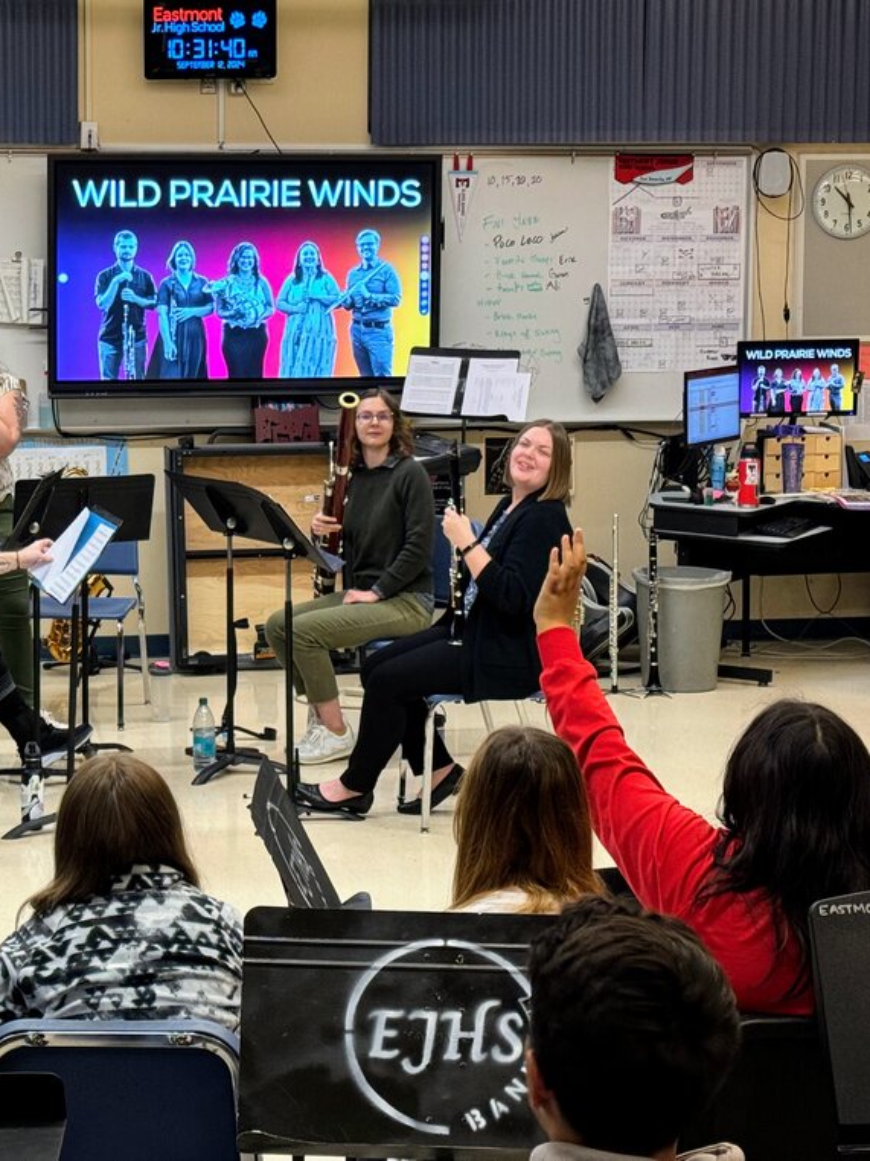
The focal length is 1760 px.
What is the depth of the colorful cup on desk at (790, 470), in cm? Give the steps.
Opposite edges: (792, 438), (792, 494)
Real size ≈ 25.1 cm
Apparent size = 494 - 438 = 56 px
Depth = focal length * real size / apparent size = 1760 * 25.1 / 56 = 788.9 cm
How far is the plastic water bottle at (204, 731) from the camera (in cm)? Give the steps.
Opposite edges: (202, 696), (200, 772)
Real size ≈ 27.2 cm
Apparent size = sqrt((202 - 200)^2 + (772 - 696)^2) = 76 px
Depth = focal length * real size / apparent size = 1760 * 27.2 / 76 = 629.9 cm
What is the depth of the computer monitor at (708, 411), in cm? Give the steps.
Opposite edges: (711, 369), (711, 445)
Real size ≈ 34.0 cm
Apparent size = 445 - 369 = 76 px
Depth = focal length * real size / apparent size = 1760 * 34.0 / 76 = 787.4 cm
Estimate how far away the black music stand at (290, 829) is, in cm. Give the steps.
Opposite edges: (263, 760), (369, 909)
Real size ≈ 30.6 cm
Apparent size = sqrt((369 - 263)^2 + (909 - 760)^2) = 183 px
Depth = focal length * real size / apparent size = 1760 * 30.6 / 183 = 294.3 cm
